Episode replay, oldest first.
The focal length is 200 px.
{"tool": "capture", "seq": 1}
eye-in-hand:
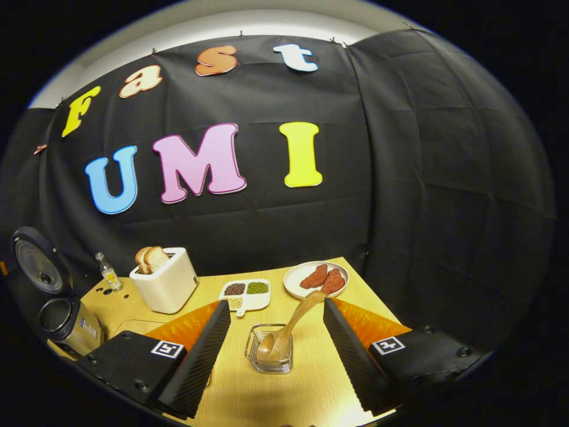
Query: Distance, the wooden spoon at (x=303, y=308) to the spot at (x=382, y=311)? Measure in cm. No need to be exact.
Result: 28 cm
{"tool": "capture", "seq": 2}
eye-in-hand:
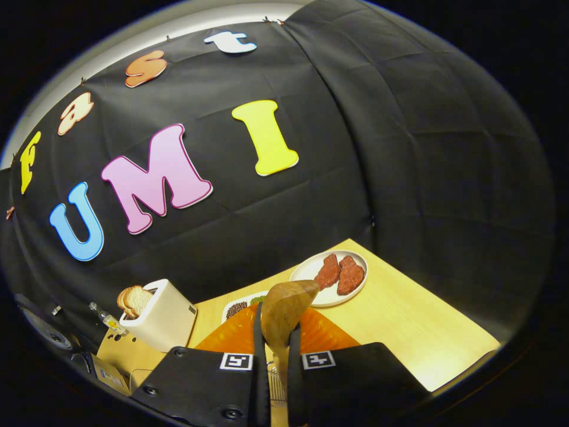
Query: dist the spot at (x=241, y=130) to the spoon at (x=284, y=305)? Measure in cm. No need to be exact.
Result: 64 cm
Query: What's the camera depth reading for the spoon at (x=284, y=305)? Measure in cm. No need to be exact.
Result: 9 cm
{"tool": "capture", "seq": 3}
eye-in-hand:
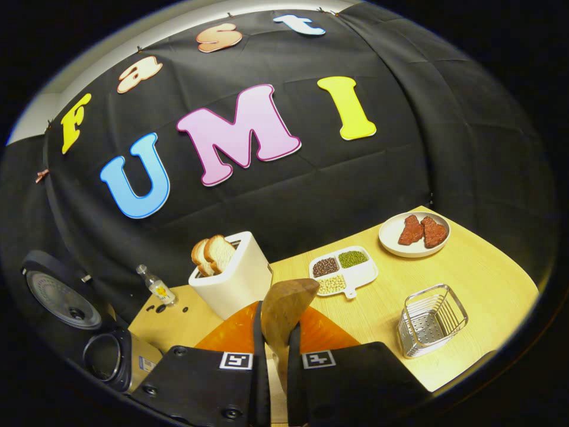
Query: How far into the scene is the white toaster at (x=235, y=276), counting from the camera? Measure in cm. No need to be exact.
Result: 34 cm
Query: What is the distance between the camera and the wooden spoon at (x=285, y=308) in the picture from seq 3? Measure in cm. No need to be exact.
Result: 9 cm
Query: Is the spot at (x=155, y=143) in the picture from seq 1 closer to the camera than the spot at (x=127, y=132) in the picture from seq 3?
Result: no
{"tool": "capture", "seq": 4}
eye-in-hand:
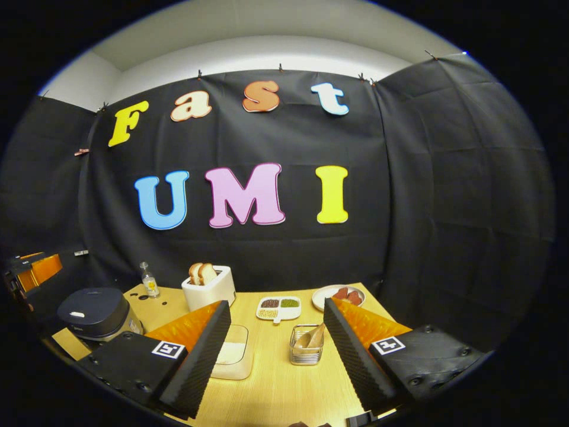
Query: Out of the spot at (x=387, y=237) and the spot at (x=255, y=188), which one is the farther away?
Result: the spot at (x=387, y=237)
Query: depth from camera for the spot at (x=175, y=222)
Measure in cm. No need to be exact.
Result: 82 cm
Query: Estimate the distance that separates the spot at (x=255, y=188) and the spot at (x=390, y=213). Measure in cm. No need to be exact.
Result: 78 cm
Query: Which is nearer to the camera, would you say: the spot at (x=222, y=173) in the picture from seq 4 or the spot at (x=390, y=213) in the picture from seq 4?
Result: the spot at (x=222, y=173) in the picture from seq 4
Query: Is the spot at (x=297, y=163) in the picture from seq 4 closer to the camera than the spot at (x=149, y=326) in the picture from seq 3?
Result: no
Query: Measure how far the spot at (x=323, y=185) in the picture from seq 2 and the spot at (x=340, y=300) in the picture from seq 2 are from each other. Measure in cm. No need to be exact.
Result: 50 cm
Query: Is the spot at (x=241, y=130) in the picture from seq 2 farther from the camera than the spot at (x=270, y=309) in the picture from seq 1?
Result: yes
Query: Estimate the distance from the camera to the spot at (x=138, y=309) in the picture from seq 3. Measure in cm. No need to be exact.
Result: 62 cm
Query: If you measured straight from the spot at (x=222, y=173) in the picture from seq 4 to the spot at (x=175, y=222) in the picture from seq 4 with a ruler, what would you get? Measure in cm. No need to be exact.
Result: 36 cm
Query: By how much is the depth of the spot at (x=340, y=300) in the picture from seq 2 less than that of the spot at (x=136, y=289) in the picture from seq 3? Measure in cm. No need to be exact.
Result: 26 cm
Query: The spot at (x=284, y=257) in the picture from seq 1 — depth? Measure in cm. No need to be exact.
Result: 82 cm
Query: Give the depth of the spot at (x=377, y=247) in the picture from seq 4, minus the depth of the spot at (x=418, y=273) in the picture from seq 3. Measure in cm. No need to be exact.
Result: 66 cm
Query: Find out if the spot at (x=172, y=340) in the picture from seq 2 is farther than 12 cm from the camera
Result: yes
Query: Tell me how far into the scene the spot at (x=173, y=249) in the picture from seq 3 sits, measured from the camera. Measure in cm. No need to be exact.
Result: 64 cm
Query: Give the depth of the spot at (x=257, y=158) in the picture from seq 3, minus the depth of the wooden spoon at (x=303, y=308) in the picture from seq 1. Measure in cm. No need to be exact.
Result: 33 cm
